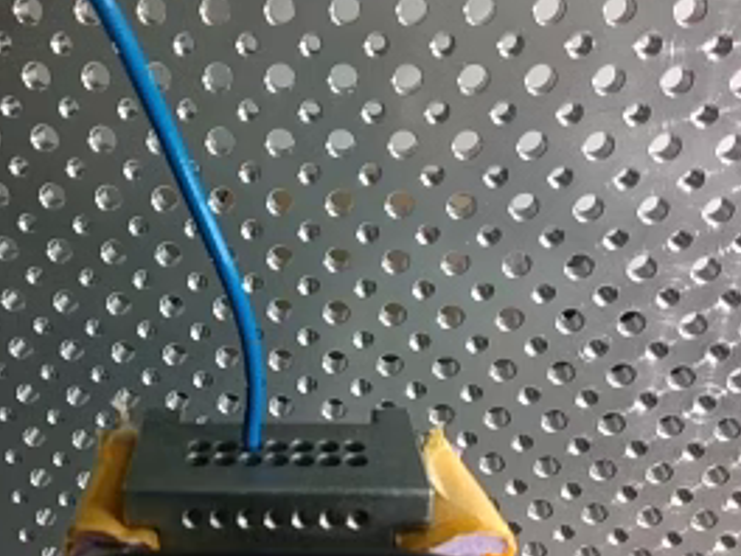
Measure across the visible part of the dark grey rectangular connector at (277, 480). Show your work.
Physical size ≈ 3.9 cm
Opposite edges: (127, 483), (424, 479)
Size in pixels = √((424 − 127)² + (483 − 479)²) = 297 px
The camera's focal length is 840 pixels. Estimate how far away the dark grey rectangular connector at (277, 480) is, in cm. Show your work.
Distance = focal length × physical size ÷ size in pixels = 840 × 3.9 ÷ 297 = 11.0 cm
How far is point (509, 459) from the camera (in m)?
0.320
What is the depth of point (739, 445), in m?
0.306
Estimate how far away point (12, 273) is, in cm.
31.0
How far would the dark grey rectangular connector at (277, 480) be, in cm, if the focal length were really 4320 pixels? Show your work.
Distance = focal length × physical size ÷ size in pixels = 4320 × 3.9 ÷ 297 = 56.7 cm
